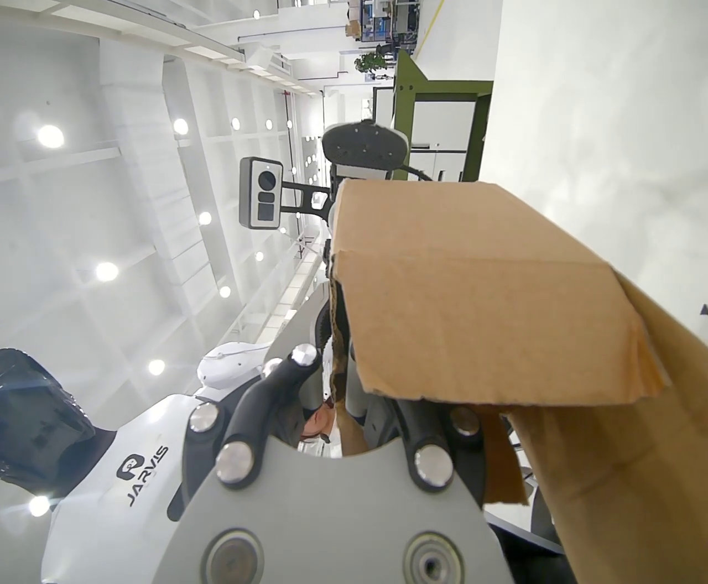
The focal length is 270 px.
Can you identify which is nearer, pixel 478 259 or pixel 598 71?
pixel 478 259

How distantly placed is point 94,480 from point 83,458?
4.99 inches

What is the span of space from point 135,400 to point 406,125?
4.659 meters

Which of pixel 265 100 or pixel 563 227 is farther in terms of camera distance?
pixel 265 100

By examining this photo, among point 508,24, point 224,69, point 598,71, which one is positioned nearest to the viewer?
point 598,71

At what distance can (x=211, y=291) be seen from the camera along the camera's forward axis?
14.769 feet

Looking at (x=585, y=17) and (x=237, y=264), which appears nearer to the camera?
(x=585, y=17)

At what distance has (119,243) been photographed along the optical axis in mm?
3332

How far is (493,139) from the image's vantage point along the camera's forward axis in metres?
0.454

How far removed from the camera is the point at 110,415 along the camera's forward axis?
3.166m

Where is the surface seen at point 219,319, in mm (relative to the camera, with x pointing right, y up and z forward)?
(-2364, -679, 4689)

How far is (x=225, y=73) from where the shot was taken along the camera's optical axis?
165.67 inches

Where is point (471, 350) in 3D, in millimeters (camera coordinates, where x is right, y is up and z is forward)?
(29, -17, 63)

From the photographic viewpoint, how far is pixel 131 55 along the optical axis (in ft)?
9.405

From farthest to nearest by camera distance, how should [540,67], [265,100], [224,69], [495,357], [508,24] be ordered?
[265,100], [224,69], [508,24], [540,67], [495,357]

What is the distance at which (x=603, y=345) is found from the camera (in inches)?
2.36

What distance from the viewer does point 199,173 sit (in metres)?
4.144

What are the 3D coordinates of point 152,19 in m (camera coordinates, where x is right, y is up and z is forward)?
(-2.144, 2.848, 2.494)

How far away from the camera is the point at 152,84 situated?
3.322m

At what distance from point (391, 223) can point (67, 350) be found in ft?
14.236

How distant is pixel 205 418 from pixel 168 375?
4.918 meters

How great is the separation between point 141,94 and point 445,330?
486.7 cm

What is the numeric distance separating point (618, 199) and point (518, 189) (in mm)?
180
